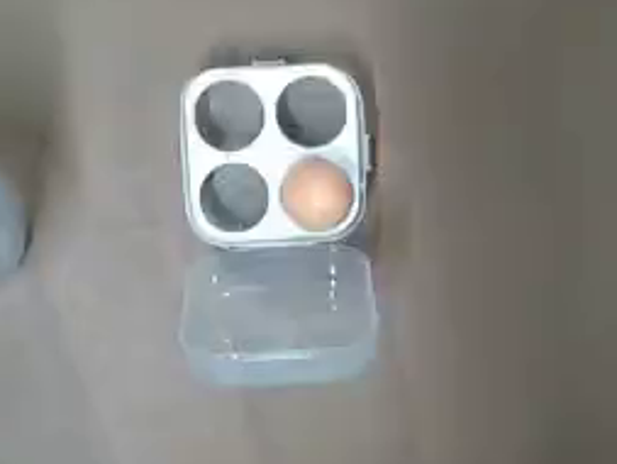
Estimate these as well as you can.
Q: Measured side to side, is the small egg box seen at <252, 120> larger than 200 mm? (Y/N)
A: N
